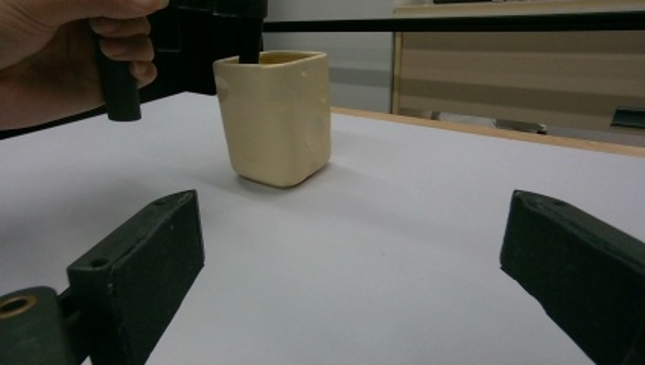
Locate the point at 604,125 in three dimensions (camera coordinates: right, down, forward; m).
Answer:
(0.998, -0.200, 1.158)

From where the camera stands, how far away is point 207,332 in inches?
6.81

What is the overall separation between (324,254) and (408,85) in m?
1.407

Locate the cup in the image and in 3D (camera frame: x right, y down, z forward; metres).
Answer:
(277, 114), at (-0.035, -0.054, 0.264)

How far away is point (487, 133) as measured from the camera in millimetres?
452

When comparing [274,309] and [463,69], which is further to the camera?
[463,69]

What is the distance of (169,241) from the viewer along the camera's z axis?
76mm

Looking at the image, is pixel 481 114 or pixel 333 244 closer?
pixel 333 244

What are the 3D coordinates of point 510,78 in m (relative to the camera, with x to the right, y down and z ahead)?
(0.717, -0.395, 1.251)

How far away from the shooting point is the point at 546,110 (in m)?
1.236

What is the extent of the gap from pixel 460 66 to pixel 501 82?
170mm

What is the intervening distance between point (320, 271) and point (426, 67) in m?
1.386

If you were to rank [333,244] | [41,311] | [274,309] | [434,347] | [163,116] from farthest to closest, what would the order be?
[163,116]
[333,244]
[274,309]
[434,347]
[41,311]

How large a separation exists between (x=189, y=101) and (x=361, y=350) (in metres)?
0.591

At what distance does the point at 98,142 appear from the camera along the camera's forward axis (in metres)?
0.446

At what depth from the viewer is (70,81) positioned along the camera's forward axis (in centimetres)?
24.2

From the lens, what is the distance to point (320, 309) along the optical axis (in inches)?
7.19

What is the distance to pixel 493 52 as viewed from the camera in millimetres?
1240
